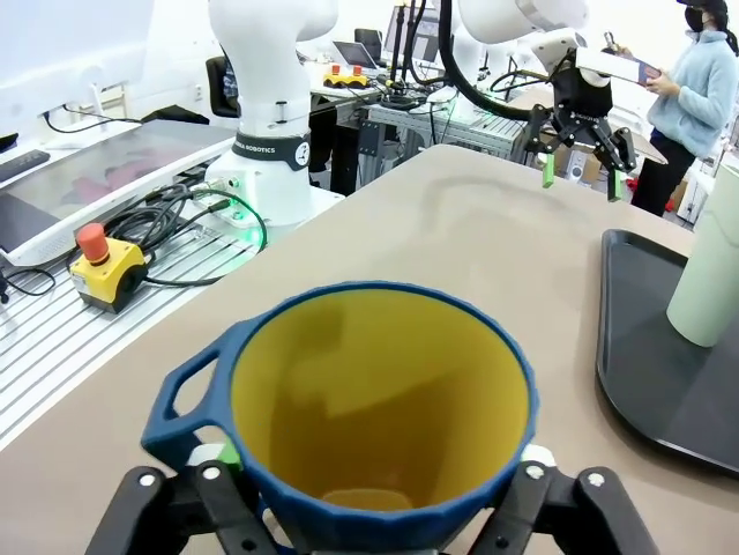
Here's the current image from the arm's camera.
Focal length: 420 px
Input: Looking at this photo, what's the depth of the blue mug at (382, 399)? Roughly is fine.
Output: approx. 15cm
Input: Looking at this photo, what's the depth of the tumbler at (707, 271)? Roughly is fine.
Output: approx. 28cm
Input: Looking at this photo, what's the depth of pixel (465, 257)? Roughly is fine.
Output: approx. 39cm
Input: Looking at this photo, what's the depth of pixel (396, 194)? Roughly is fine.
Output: approx. 49cm
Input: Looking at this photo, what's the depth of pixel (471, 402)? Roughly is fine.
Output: approx. 13cm
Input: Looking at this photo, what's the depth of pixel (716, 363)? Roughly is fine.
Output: approx. 29cm
